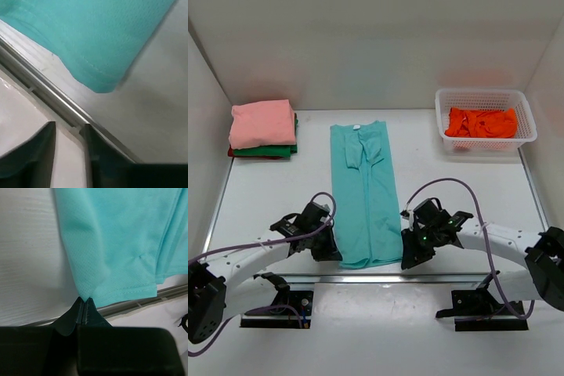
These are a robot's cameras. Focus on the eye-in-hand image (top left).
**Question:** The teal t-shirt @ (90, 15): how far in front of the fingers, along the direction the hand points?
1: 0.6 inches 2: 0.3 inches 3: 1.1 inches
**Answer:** 3

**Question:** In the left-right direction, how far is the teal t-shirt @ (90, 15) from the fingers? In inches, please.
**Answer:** right 0.5 inches

